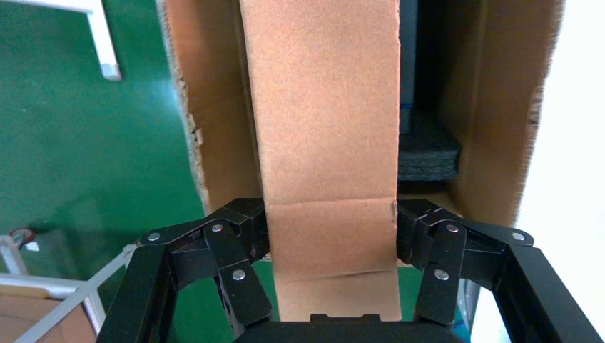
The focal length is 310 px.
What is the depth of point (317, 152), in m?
0.123
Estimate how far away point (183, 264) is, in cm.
11.1
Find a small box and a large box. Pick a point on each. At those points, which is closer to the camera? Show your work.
Small box: at (329, 128), depth ≈ 12.0 cm
Large box: at (500, 107), depth ≈ 30.8 cm
Comparison: 12.0 < 30.8
Answer: small box
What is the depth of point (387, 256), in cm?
13.6
